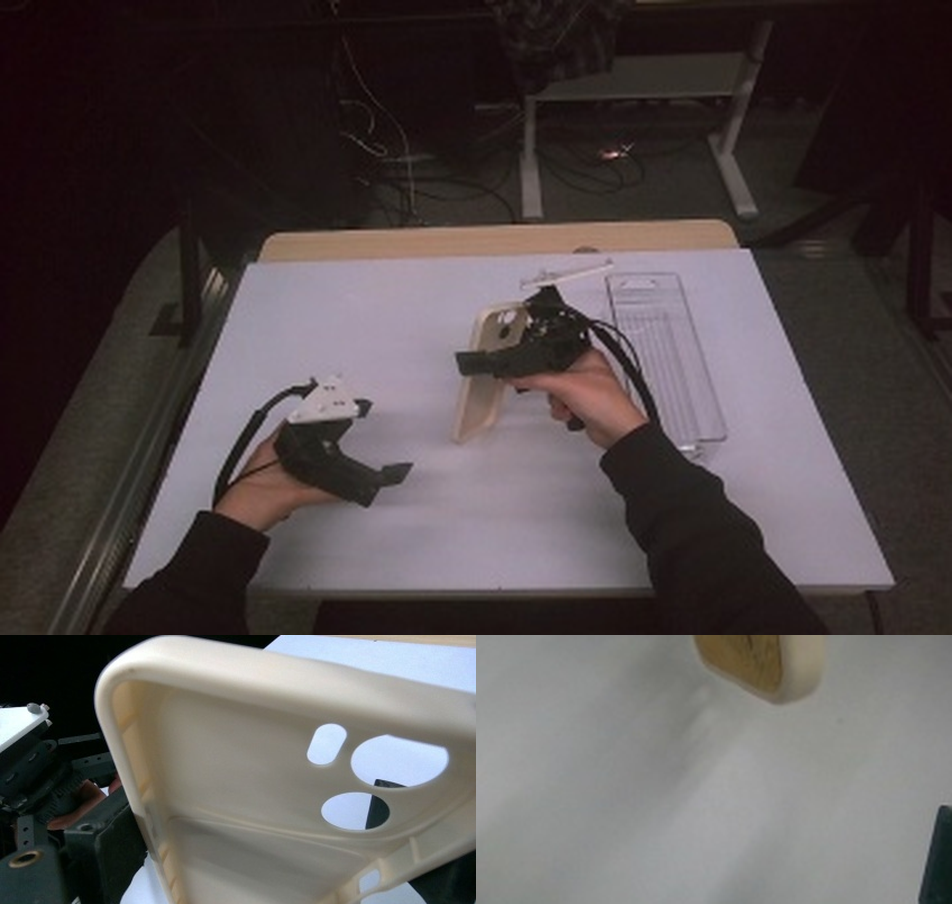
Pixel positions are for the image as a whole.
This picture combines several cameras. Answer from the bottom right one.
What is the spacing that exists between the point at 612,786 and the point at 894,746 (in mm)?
121

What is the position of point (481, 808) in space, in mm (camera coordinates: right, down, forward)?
(-87, 15, 172)

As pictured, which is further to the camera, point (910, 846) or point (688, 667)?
point (688, 667)

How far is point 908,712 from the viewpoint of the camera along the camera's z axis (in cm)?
23.3

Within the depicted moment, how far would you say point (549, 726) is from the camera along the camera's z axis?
0.651ft

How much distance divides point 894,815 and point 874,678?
74mm

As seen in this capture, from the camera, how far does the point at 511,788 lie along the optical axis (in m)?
0.18

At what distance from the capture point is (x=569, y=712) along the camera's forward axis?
0.20 m

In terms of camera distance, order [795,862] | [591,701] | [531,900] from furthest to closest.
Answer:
[591,701]
[795,862]
[531,900]

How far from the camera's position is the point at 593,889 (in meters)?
0.16

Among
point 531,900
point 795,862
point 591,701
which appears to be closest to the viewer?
point 531,900

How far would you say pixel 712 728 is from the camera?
0.693 ft

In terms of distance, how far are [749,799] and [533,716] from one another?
96mm

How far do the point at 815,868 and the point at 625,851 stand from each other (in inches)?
2.71

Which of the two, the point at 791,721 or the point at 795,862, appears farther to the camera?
the point at 791,721

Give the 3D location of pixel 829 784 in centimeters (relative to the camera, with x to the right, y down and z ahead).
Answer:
(4.5, 0.6, 20.4)

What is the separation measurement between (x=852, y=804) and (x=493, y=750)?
14.4 centimetres

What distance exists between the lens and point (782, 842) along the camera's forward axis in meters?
0.18

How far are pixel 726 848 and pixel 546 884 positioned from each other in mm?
65

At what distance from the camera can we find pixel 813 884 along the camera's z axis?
0.581 feet

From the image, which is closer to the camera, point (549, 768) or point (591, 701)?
point (549, 768)

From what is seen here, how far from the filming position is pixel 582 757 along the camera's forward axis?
0.19m

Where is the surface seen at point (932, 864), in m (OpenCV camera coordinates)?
(0.039, 0.017, 0.094)
